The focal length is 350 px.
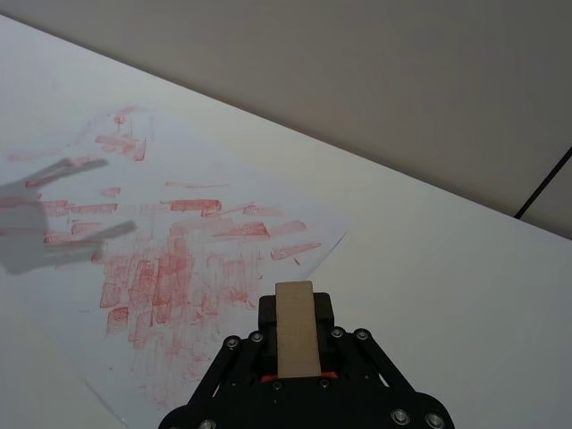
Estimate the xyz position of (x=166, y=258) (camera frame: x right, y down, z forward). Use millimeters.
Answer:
(-91, 33, 262)

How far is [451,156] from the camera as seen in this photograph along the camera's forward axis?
339 millimetres

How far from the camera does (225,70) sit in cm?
40.6

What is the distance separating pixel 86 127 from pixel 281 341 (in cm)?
32.9

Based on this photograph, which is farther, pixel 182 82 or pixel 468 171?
pixel 182 82

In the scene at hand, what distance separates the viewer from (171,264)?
258 mm

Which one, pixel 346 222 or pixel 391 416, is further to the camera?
pixel 346 222

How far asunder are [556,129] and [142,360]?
355 millimetres

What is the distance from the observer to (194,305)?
238 mm

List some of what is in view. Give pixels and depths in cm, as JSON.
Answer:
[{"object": "stamp", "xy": [296, 329], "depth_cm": 14.6}, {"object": "paper", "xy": [170, 250], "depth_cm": 26.7}]

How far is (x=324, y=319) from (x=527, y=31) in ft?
0.875

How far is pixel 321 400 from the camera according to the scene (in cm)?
10.2

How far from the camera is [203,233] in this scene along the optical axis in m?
0.281

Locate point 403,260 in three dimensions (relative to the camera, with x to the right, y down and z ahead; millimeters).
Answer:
(94, 38, 287)

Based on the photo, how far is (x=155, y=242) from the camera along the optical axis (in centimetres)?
27.0

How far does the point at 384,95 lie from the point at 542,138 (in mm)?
139

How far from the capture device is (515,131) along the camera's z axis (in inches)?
11.86

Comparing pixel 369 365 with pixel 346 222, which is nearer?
pixel 369 365
